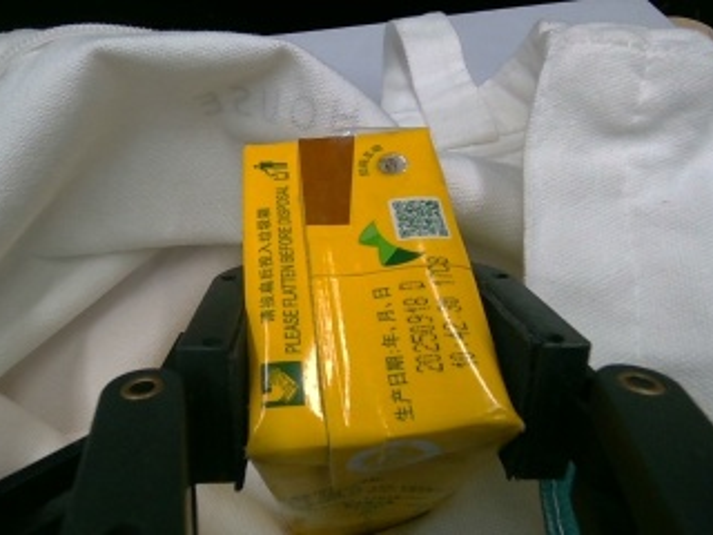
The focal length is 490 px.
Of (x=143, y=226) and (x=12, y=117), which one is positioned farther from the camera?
(x=143, y=226)

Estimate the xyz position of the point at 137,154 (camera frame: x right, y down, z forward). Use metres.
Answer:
(-0.066, -0.034, 0.139)

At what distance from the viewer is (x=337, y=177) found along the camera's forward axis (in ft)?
0.268

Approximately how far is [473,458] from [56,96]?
123 mm

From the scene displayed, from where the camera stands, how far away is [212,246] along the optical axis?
6.83 inches

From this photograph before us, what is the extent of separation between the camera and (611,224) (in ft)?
0.360

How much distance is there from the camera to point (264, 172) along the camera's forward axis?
0.082 metres

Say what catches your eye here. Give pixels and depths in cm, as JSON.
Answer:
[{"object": "yellow drink carton", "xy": [370, 324], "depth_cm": 7.2}]

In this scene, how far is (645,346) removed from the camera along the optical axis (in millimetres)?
100

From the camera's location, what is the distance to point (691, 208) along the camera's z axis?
0.364ft

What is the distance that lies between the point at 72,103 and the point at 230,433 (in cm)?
9.8

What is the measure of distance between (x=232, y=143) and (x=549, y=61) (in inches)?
3.47

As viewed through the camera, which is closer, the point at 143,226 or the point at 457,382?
the point at 457,382

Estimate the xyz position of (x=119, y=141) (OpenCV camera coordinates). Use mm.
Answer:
(-68, -36, 134)

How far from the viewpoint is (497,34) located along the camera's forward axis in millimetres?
331

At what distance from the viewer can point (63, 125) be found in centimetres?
11.9

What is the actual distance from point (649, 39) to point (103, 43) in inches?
5.12
